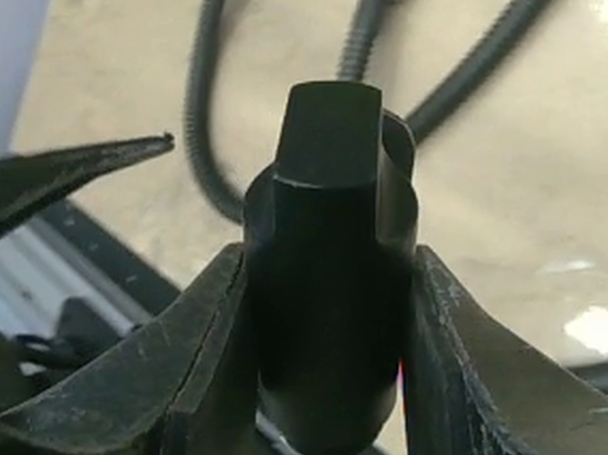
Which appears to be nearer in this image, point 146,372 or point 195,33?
point 146,372

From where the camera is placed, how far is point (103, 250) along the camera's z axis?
0.58 meters

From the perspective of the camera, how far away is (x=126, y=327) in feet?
1.78

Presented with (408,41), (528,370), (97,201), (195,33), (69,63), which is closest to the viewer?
(528,370)

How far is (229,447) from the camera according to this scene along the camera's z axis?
3.79 inches

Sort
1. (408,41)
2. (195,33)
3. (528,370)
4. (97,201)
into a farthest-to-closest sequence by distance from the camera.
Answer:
(97,201)
(195,33)
(408,41)
(528,370)

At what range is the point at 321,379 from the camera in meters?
0.13

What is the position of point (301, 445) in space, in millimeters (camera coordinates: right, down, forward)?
(0, 36, 144)

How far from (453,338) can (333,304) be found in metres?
0.02

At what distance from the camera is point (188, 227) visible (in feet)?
1.68

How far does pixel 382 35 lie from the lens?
0.41 metres

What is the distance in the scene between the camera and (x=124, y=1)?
22.70 inches

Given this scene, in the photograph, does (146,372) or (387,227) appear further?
(387,227)

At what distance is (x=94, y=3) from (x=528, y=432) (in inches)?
23.17

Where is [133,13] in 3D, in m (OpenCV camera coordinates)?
(-0.117, -0.146, 0.569)

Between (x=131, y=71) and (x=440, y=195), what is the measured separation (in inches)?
10.70

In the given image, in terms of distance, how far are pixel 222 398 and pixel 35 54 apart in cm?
62.5

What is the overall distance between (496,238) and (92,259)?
32.0 centimetres

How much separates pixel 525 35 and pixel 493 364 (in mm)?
292

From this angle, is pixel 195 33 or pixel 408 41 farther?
pixel 195 33

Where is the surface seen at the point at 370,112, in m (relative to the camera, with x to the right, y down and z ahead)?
(0.009, -0.016, 0.115)

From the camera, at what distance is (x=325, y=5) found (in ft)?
1.45

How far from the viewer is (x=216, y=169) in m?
0.49
